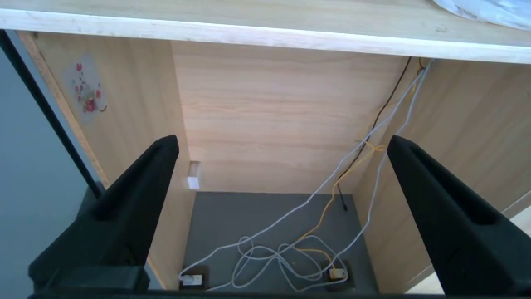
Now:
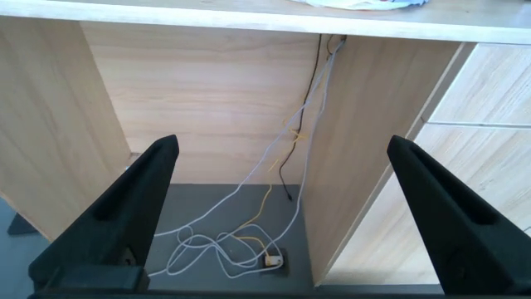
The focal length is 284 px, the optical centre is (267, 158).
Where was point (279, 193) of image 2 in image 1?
[337, 204]
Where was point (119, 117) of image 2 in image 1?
[186, 127]
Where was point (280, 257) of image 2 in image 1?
[344, 271]
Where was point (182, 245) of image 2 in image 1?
[245, 257]
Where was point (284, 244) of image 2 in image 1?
[346, 257]
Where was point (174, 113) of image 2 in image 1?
[244, 123]
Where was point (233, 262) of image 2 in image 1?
[298, 274]
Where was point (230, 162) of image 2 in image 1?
[288, 172]
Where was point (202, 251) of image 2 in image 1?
[265, 263]
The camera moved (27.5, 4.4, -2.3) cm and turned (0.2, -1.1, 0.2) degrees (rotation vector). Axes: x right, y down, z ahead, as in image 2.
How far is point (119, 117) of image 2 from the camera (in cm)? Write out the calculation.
In image 1: (186, 127)
Lens distortion: small
Corrected for the turn = (186, 127) rotated by (-0.2, 1.1, -0.2) degrees = (192, 128)
Disparity in x = 192 - 119 = 73 px
Pixels from centre = 192 - 267 = -75 px
Depth = (focal length × move right - pixels from centre × move ahead) / disparity = (284 × 27.5 - (-75) × (-2.3)) / 73 = (7810 - 172.5) / 73 = 7637.5 / 73 = 104.6 cm
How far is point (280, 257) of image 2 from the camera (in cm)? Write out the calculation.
In image 1: (344, 271)
Lens distortion: small
Corrected for the turn = (344, 271) rotated by (-0.2, 1.1, -0.2) degrees = (350, 272)
Disparity in x = 350 - 280 = 70 px
Pixels from centre = 350 - 267 = 83 px
Depth = (focal length × move right - pixels from centre × move ahead) / disparity = (284 × 27.5 - 83 × (-2.3)) / 70 = (7810 - (-190.9)) / 70 = 8000.9 / 70 = 114.3 cm
